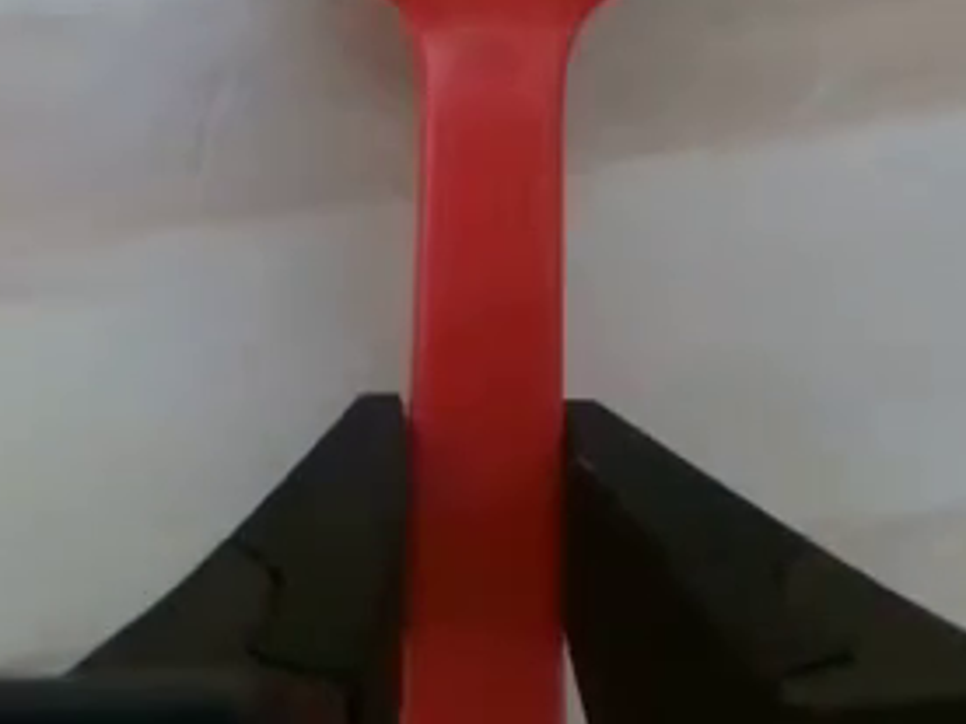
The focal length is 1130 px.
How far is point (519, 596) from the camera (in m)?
0.092
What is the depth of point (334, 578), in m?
0.068
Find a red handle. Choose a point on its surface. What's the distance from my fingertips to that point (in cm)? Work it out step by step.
Where the fingertips would meet: pixel (477, 439), depth ≈ 10.9 cm
Red handle: pixel (484, 662), depth ≈ 9.1 cm
Forward = object depth - fingertip depth = 9.1 - 10.9 = -1.8 cm
Right of the fingertips ≈ -0.1 cm
Down from the fingertips ≈ 1.5 cm
Distance = sqrt(forward^2 + right^2 + down^2) = sqrt((-1.8)^2 + (-0.1)^2 + 1.5^2) = 2.3 cm
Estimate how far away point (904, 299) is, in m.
0.127
